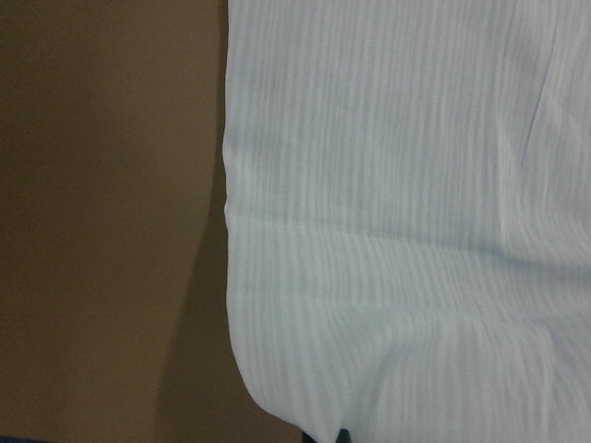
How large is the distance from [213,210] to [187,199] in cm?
1.4

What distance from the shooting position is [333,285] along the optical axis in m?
0.222

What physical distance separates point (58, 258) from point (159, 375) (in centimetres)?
7.8

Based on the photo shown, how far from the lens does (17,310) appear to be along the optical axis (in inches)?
8.51

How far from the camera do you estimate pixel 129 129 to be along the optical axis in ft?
0.712

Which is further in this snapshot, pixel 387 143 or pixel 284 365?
pixel 387 143

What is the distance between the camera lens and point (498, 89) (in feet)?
0.755

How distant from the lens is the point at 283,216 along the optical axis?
224mm

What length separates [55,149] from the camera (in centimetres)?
21.5

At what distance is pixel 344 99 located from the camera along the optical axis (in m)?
0.224

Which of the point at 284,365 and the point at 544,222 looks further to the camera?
the point at 544,222

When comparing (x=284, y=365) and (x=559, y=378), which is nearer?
(x=284, y=365)

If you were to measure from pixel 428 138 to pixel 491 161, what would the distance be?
3.7cm

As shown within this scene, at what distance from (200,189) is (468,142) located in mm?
144

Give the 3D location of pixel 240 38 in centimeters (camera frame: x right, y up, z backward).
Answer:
(-2.8, 9.5, -21.9)

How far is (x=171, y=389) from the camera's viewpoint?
0.734 feet

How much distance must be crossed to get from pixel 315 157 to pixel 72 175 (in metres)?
0.123

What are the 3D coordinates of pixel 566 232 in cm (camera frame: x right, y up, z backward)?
(14.8, -0.4, -23.5)

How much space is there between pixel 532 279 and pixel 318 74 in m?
0.161

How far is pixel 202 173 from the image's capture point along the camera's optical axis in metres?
0.221

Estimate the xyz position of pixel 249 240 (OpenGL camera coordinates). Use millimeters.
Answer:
(-24, -8, -222)
